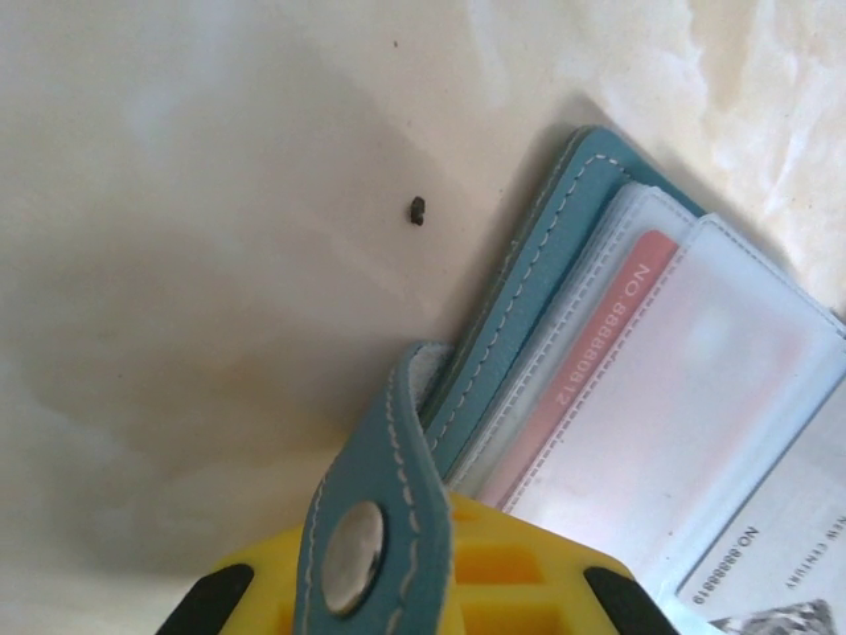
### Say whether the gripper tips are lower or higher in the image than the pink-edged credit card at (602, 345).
lower

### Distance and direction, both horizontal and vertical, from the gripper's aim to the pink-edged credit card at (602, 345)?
right 3.2 cm, then up 2.9 cm

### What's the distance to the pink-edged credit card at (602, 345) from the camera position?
9.0 cm

